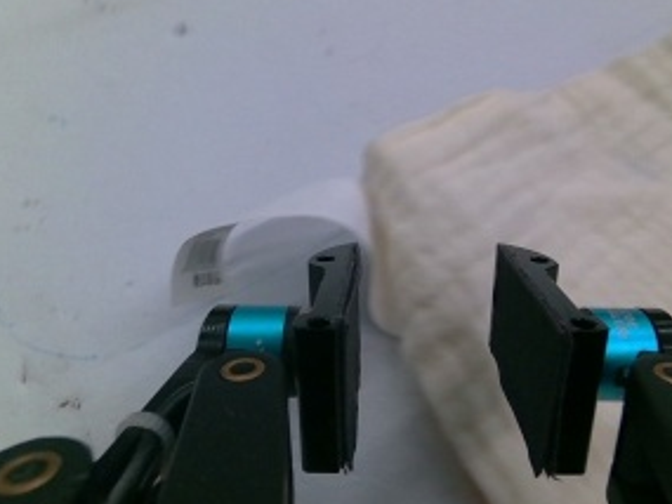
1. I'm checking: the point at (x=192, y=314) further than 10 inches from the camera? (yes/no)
no
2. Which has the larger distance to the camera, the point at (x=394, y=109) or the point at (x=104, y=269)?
The point at (x=394, y=109) is further.
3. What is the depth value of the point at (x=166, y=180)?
Approximately 6.5 inches.
